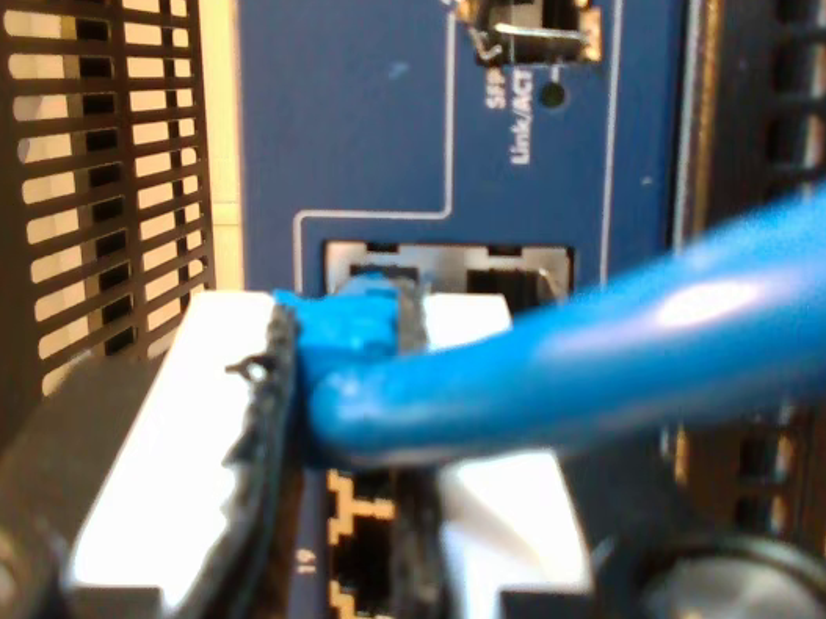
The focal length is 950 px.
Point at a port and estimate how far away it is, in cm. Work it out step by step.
Position in the image: (528, 13)
Edges: (458, 10), (599, 10)
Apparent size = 599 − 458 = 141 px
True size ≈ 1.3 cm
Distance = focal length × true size ÷ apparent size = 950 × 1.3 ÷ 141 = 8.8 cm
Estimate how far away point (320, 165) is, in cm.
9.7
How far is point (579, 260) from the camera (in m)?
0.095
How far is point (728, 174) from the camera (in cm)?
8.1
